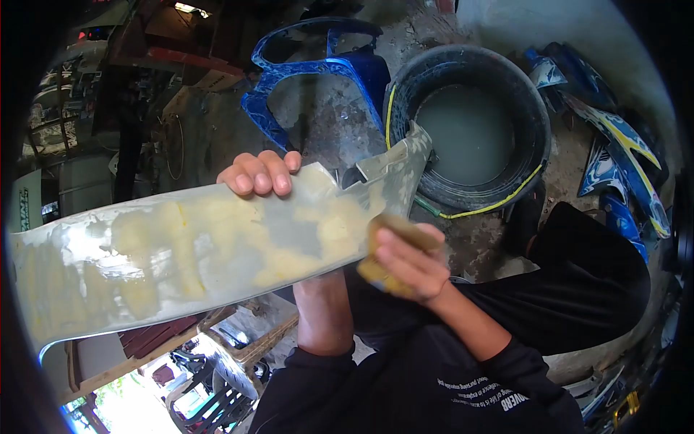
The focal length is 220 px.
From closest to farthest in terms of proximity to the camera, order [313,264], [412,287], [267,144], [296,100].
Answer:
1. [313,264]
2. [412,287]
3. [296,100]
4. [267,144]

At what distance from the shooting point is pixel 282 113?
79.2cm

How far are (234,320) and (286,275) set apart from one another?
150.1cm

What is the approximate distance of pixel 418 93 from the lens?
421 mm

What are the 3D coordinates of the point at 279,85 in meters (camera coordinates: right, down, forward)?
(-0.303, -0.582, 0.770)

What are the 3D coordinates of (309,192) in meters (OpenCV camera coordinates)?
(-0.034, -0.026, 0.181)

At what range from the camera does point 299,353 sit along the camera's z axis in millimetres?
302

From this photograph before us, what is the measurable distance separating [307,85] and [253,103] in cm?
28.1

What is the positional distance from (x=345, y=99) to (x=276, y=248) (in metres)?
0.67

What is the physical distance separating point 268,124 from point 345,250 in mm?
577

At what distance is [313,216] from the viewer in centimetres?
17.8

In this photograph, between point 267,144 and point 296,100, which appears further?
point 267,144

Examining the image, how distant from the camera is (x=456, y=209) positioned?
370 millimetres

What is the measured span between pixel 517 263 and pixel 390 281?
586 mm

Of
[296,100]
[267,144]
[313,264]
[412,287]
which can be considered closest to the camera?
[313,264]

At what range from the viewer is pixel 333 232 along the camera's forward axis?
18.4 centimetres

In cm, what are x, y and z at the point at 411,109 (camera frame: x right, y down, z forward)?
(13.7, -26.1, 44.8)

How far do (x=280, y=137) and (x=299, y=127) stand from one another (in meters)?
0.15

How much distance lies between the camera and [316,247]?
6.76 inches

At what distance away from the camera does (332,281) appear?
20.4cm

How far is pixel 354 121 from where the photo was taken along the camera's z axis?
2.188 feet
